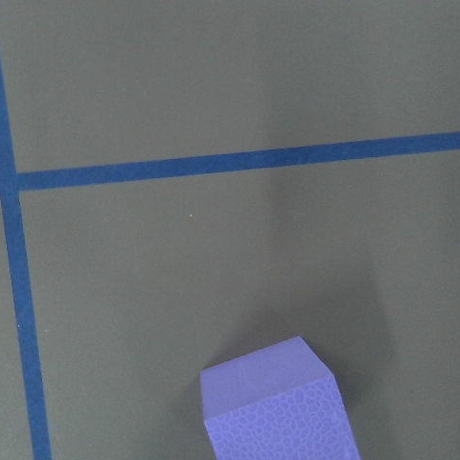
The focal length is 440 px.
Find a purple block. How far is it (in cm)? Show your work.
Location: (280, 408)
Edges: (208, 435), (340, 394)
Apparent span = √((340 − 208)² + (435 − 394)²) = 138 px
Actual span ≈ 6.1 cm
Depth = focal length × actual span ÷ apparent span = 440 × 6.1 ÷ 138 = 19.4 cm
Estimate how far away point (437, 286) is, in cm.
26.0
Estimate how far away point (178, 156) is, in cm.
24.6
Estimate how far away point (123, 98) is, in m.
0.241
